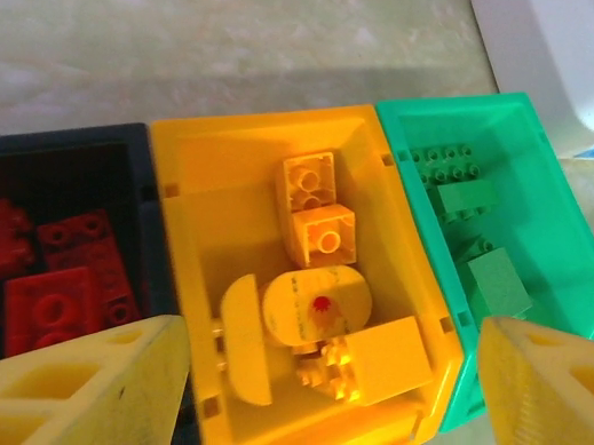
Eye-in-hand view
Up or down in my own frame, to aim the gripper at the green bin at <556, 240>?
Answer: down
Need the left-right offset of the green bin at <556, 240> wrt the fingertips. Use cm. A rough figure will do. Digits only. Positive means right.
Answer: +14
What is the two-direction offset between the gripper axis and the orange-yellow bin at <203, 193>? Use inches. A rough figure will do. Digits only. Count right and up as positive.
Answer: -3, -3
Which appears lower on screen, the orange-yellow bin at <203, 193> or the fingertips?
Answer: the fingertips
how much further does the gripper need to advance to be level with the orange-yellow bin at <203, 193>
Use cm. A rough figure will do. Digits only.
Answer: 16
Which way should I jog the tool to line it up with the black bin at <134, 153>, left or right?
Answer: left
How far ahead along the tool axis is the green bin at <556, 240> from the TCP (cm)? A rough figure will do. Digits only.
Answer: 16
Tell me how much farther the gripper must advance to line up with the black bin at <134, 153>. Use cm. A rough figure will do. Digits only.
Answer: 11
